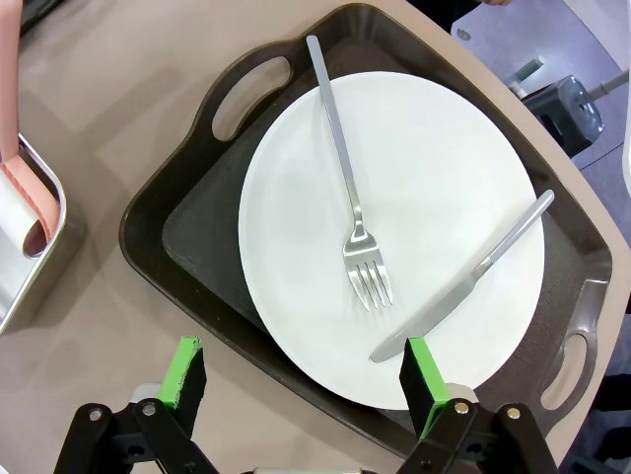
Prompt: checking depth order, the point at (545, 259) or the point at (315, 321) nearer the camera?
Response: the point at (315, 321)

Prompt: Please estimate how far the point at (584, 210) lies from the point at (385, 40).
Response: 272 millimeters

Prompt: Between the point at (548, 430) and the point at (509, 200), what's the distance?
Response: 238 millimeters

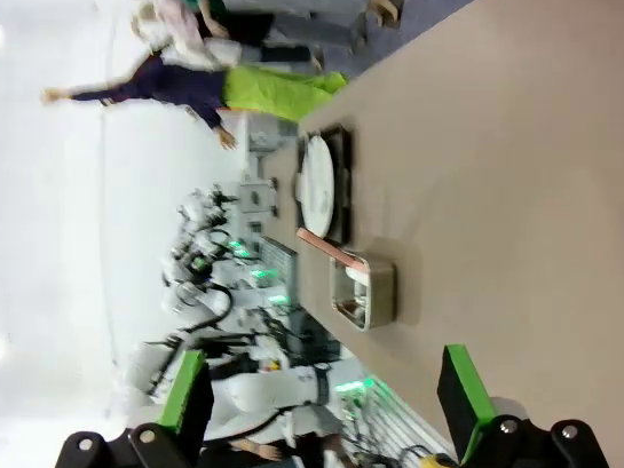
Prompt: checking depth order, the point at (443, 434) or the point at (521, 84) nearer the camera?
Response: the point at (521, 84)

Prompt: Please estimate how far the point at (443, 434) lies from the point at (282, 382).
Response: 634 millimeters

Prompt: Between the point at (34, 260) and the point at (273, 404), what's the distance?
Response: 4112 millimeters

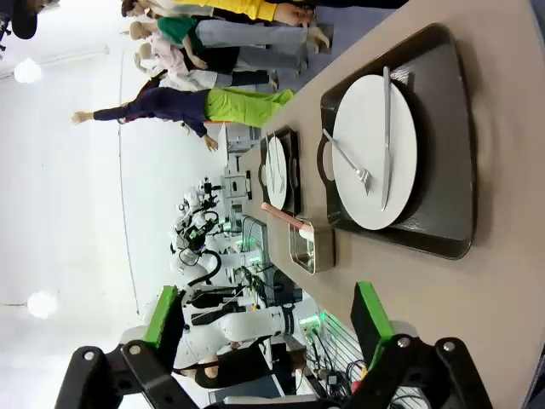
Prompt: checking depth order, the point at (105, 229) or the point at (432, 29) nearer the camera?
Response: the point at (432, 29)

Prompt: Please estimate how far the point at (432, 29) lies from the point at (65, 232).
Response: 4932 millimeters

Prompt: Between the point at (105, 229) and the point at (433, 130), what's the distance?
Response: 4623 millimeters

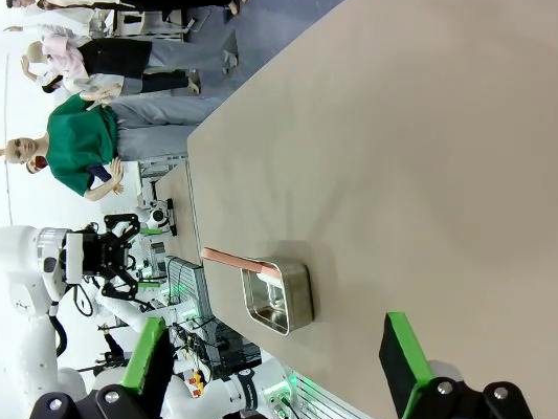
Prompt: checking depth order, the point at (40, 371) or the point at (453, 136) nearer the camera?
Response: the point at (453, 136)

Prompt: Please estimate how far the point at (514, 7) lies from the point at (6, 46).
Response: 5462 millimeters

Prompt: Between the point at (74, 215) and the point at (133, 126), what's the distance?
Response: 2676 millimeters

